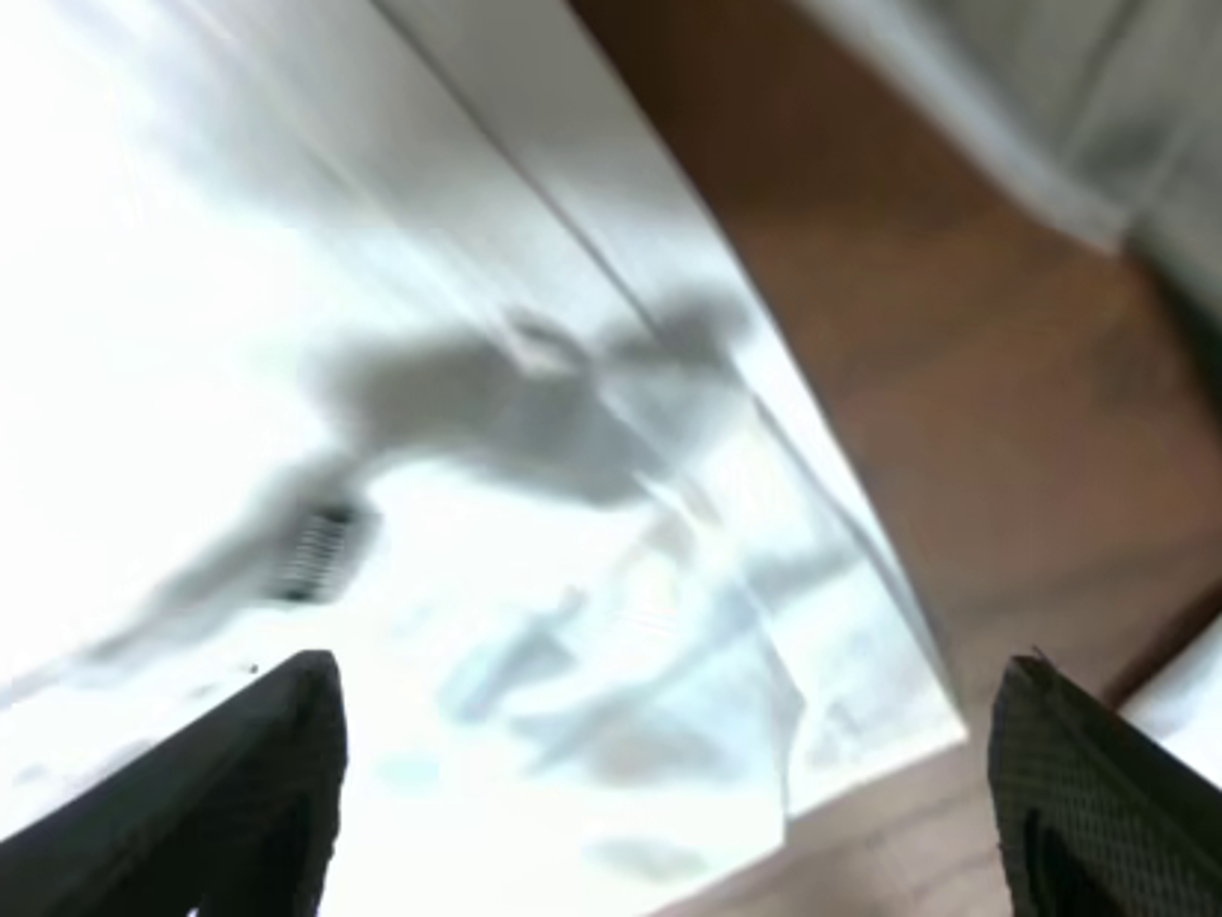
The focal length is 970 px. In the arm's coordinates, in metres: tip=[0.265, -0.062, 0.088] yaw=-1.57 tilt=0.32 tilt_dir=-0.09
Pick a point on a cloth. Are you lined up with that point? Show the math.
Cloth: pixel (223, 244)
Where the gripper would land: (654, 513)
Error right in the image ≈ -0.081 m
Error up in the image ≈ 0.049 m
Image right, in the arm's axes = (cos(yaw), sin(yaw)) = (cos(-1.57), sin(-1.57)) = (0.001, -1.000)
Image up, in the arm's axes = (-sin(yaw), cos(yaw)) = (1.000, 0.001)
Move = error right * image right + error up * image up = -0.081 * (0.001, -1.000) + 0.049 * (1.000, 0.001) = (0.049, 0.081) m
Target = tip + move = (0.265, -0.062) + (0.049, 0.081) = (0.314, 0.019) m
Length of the move = sqrt(0.049^2 + 0.081^2) = 0.095 m
Lined up (within 0.02 m)? 0.095 >= 0.02, so no
